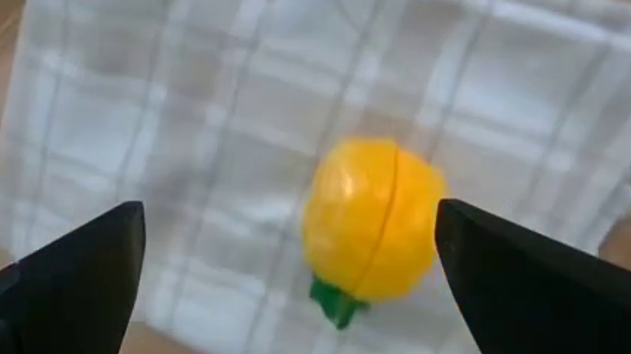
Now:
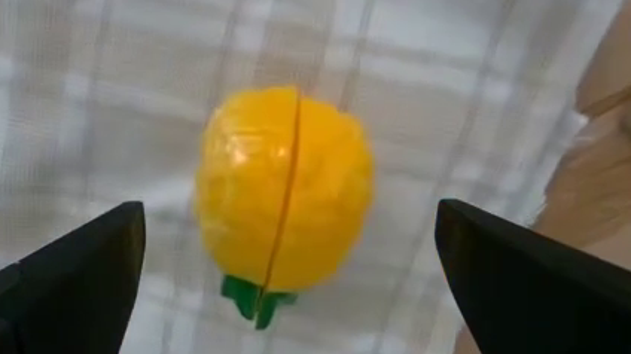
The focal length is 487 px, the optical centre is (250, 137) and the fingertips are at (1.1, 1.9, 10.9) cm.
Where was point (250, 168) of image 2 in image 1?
[356, 201]
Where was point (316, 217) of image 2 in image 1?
[402, 246]
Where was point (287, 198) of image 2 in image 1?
[383, 228]
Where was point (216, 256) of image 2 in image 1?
[316, 266]
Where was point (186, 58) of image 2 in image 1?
[305, 106]
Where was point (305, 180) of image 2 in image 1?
[398, 215]
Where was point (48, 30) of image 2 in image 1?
[199, 72]
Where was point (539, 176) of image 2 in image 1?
[593, 235]
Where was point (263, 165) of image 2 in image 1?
[366, 200]
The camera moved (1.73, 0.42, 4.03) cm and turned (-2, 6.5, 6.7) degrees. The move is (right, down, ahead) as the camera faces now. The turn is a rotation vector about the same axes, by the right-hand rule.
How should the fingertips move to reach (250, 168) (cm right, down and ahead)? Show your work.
Same point in image 1: (356, 201)
Lens distortion: small
With the camera's turn undone = (356, 201) rotated by (2, -6.5, -6.7) degrees = (305, 173)
Disparity in x = 305 - 250 = 55 px
Pixels from centre = 305 - 250 = 55 px
Depth = (focal length * move right - pixels from centre * move ahead) / disparity = (487 * 1.73 - 55 * 4.03) / 55 = (842.51 - 221.65) / 55 = 620.86 / 55 = 11.3 cm
Right of the camera = (x - centre x) * depth / focal length = (250 - 250) * 11.3 / 487 = 0.0 cm
Down from the camera = (y - centre y) * depth / focal length = (168 - 137) * 11.3 / 487 = 0.7 cm
From the fingertips = (right, down, depth) - fingertips = (0.0, 0.7, 11.3) - (1.1, 1.9, 10.9) = (-1.1, -1.2, 0.4) cm
Between the fingers? maybe
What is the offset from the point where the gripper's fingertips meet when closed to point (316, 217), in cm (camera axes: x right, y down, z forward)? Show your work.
Same point in image 1: (402, 246)
Lens distortion: small
With the camera's turn undone = (402, 246) rotated by (2, -6.5, -6.7) degrees = (353, 211)
Disparity in x = 353 - 316 = 37 px
Pixels from centre = 353 - 250 = 103 px
Depth = (focal length * move right - pixels from centre * move ahead) / disparity = (487 * 1.73 - 103 * 4.03) / 37 = (842.51 - 415.09) / 37 = 427.42 / 37 = 11.6 cm
Right of the camera = (x - centre x) * depth / focal length = (316 - 250) * 11.6 / 487 = 1.6 cm
Down from the camera = (y - centre y) * depth / focal length = (217 - 137) * 11.6 / 487 = 1.9 cm
From the fingertips = (right, down, depth) - fingertips = (1.6, 1.9, 11.6) - (1.1, 1.9, 10.9) = (0.5, 0.0, 0.7) cm
Between the fingers? maybe
